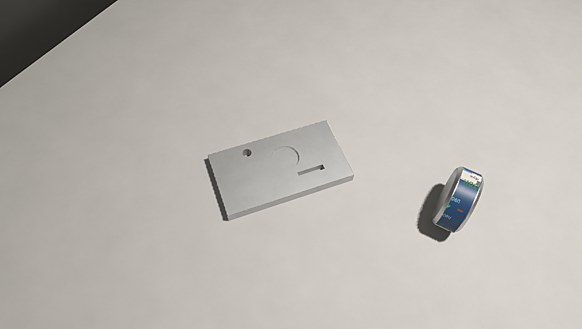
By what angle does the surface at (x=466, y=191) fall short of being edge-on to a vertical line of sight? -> 76 deg
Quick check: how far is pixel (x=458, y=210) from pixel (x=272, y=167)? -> 25.5 centimetres
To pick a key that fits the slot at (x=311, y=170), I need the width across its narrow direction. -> 0.8 centimetres
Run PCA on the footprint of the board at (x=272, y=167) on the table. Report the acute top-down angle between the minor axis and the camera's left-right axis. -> 67 deg
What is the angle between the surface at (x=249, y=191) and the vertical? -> 90 deg
